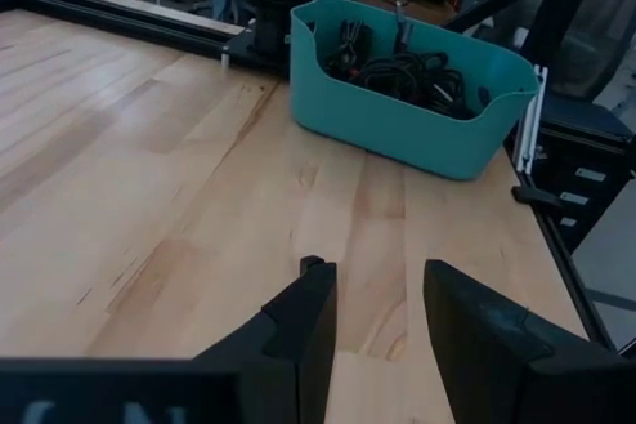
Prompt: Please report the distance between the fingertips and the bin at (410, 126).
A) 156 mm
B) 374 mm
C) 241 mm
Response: B)

